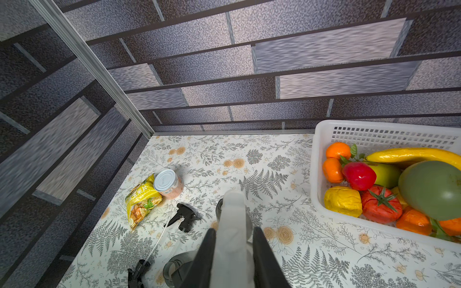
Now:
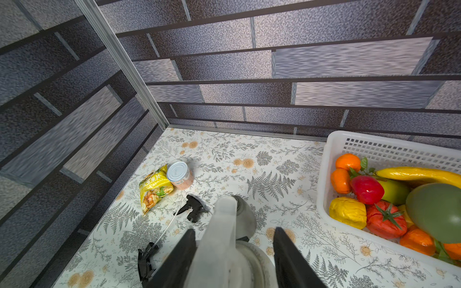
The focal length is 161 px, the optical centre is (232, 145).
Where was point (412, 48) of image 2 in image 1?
[387, 30]
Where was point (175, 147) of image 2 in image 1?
[161, 155]
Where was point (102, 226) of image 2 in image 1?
[87, 249]
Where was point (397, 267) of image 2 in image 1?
[397, 251]
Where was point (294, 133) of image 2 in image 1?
[283, 128]
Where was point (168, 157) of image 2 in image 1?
[155, 166]
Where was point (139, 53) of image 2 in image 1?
[114, 60]
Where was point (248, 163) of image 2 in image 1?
[239, 163]
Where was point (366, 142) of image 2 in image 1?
[354, 129]
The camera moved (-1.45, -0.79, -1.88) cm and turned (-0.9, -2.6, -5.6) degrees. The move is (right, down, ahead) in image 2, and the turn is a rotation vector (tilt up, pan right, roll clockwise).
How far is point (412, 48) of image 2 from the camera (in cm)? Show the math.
Same point in image 1: (387, 30)
Lens distortion: small, but non-square pixels can throw off triangulation
Estimated depth ≈ 37.5 cm
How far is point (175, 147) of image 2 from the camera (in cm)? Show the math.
Same point in image 1: (161, 155)
Lens distortion: small
Without the rotation = (161, 155) rotated by (0.9, 2.6, 5.6) degrees = (169, 146)
Shift in x = 169 − 175 = -6 px, too small to triangulate
Estimated depth ≈ 71.2 cm
